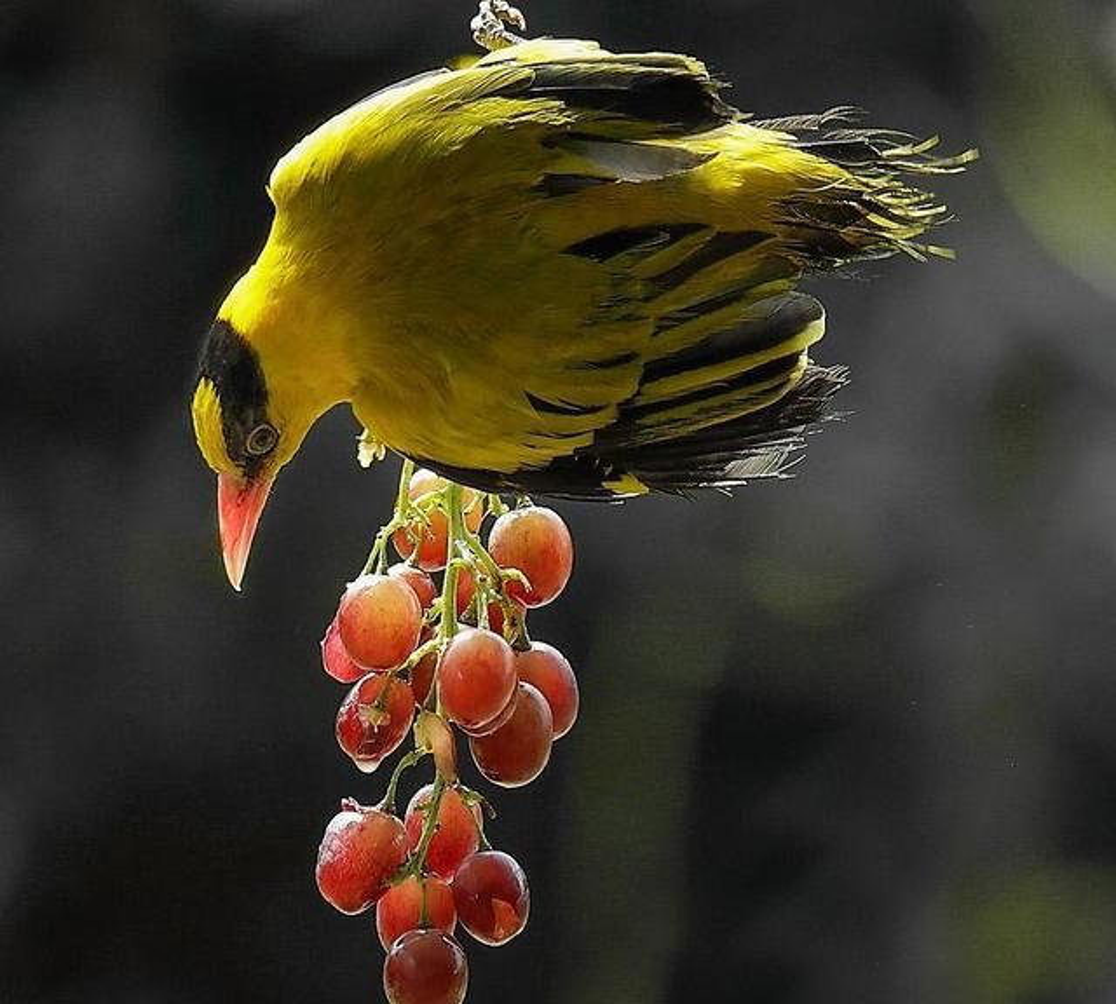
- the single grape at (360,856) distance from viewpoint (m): 0.542
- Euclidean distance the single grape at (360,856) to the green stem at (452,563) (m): 0.071
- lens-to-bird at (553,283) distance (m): 0.535
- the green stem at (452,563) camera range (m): 0.535
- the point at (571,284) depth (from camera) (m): 0.535
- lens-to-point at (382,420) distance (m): 0.557
